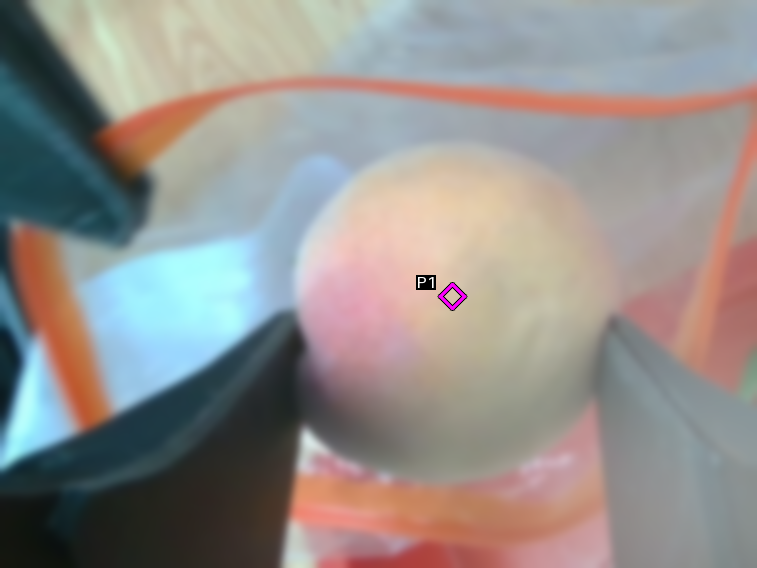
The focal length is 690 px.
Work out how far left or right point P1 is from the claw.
2 millimetres right
